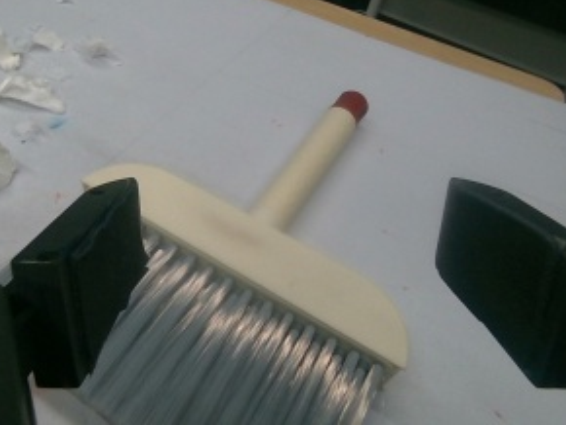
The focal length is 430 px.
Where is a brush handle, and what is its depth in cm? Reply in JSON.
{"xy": [280, 205], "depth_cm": 23.1}
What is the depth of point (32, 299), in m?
0.066
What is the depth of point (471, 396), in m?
0.178
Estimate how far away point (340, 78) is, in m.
0.342
